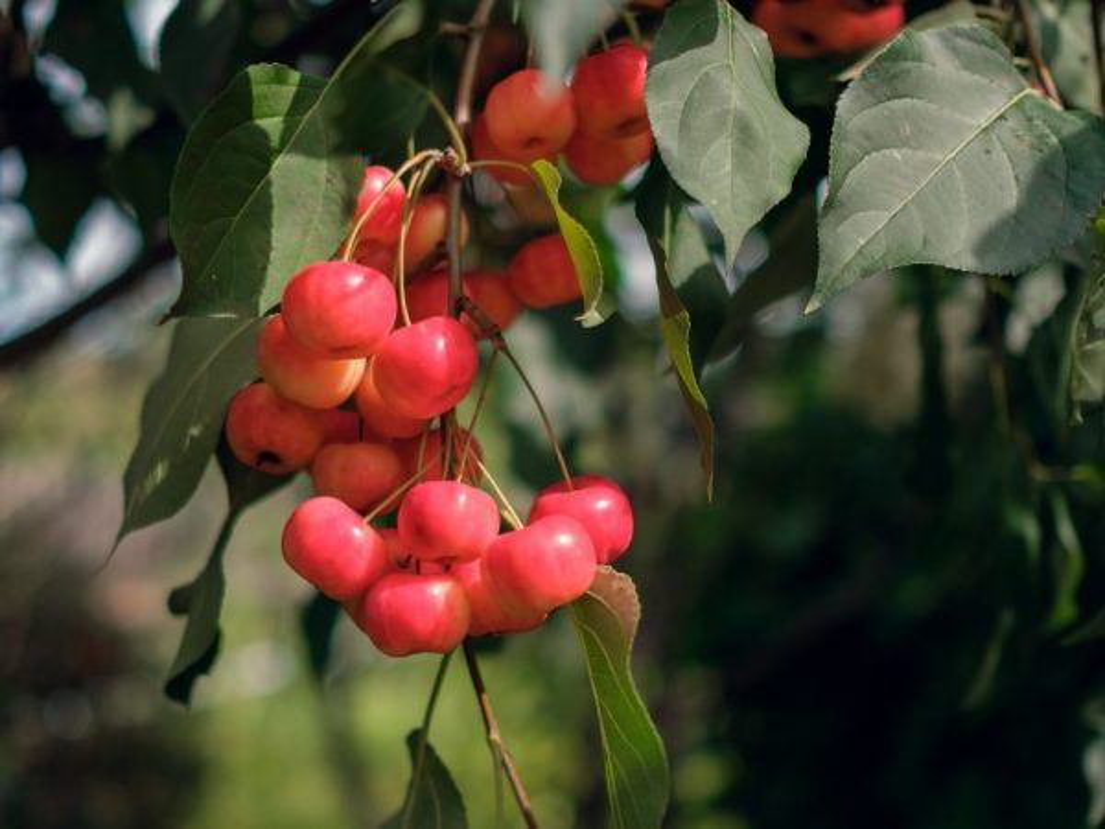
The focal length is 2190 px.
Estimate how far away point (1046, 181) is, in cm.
41.9
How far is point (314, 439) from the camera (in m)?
0.459
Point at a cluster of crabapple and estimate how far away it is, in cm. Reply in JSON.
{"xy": [415, 378], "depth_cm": 42.1}
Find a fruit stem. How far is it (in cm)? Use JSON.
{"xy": [540, 409], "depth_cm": 44.0}
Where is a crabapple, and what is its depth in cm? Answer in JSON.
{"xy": [413, 614], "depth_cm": 42.6}
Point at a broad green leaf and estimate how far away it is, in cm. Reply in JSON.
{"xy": [671, 275], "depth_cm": 46.1}
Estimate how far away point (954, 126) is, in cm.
42.3
